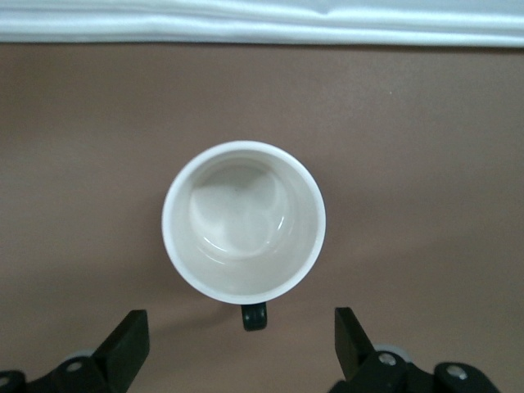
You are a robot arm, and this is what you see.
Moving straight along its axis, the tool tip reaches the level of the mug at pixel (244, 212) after 10cm.
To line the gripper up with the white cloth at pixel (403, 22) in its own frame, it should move 13cm right and 19cm up.
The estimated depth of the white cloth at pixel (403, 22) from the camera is 26cm.
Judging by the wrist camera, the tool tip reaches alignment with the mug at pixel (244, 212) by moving up.
